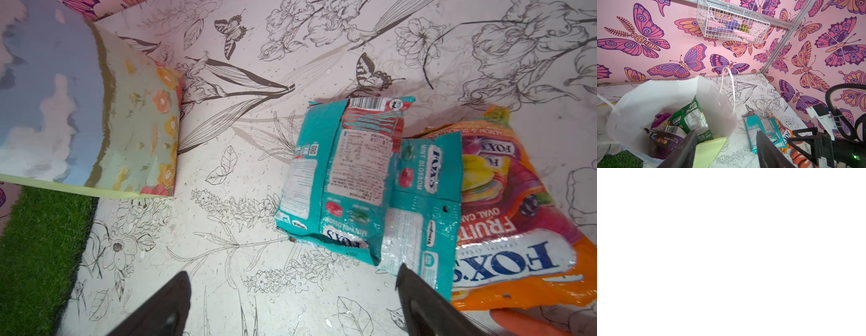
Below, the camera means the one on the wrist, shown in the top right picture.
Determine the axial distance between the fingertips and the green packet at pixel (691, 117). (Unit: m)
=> 0.117
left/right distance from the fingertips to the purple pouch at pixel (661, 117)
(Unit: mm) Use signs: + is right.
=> -196
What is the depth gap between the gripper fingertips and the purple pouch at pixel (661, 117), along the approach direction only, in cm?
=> 15.5
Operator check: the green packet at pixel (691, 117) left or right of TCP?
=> left
